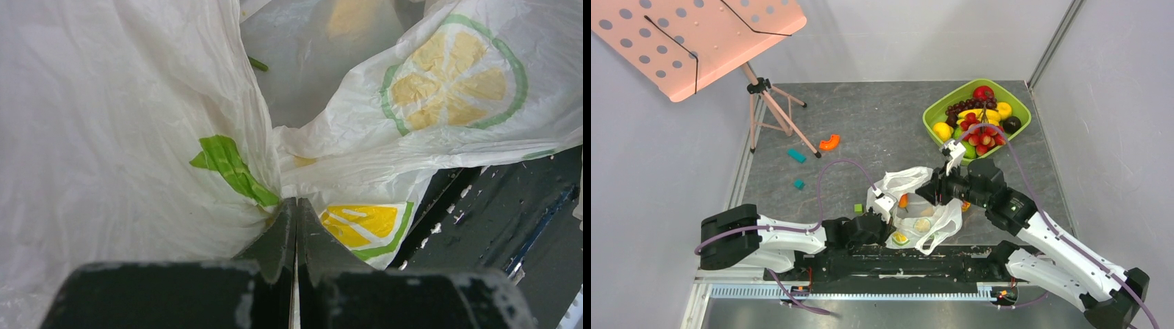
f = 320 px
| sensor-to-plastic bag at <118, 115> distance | 149 millimetres |
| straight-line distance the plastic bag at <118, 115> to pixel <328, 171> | 100 millimetres |
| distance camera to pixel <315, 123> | 140 millimetres |
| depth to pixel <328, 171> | 142 millimetres |
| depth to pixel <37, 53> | 146 millimetres |
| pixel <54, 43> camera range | 146 millimetres |
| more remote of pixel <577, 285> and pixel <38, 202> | pixel <577, 285> |
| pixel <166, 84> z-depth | 145 millimetres |
